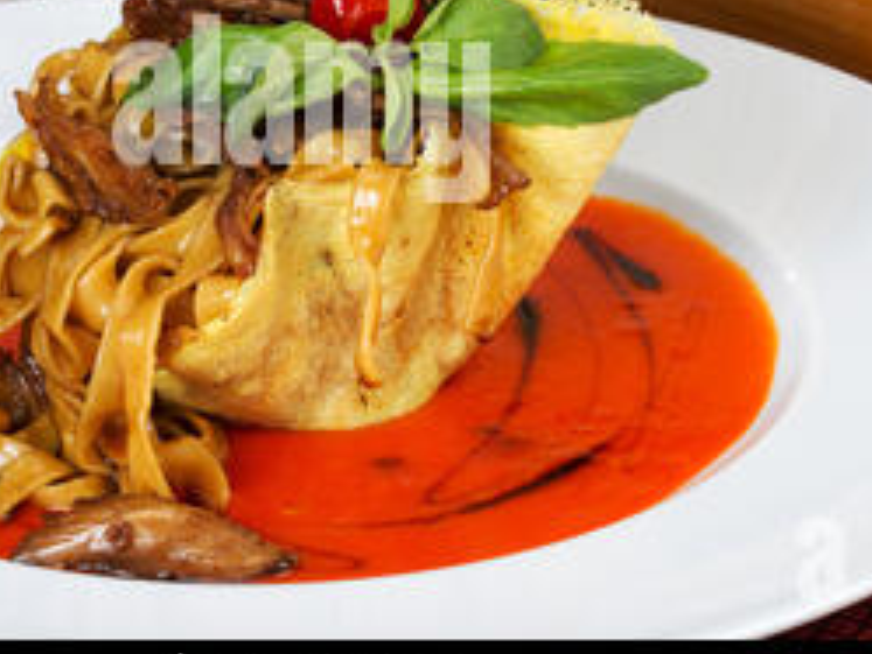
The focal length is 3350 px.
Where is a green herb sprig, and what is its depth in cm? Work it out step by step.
Position in the image: (450, 33)
Opposite edges: (127, 96), (702, 68)
Apparent size = sqrt((702 - 127)**2 + (96 - 68)**2) = 576 px
Physical size ~ 10.5 cm
Depth = focal length * physical size / apparent size = 3350 * 10.5 / 576 = 61.1 cm
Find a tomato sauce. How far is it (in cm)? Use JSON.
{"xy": [386, 487], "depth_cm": 61.7}
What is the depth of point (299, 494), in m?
0.617
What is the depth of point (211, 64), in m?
0.611
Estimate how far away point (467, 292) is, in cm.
65.7
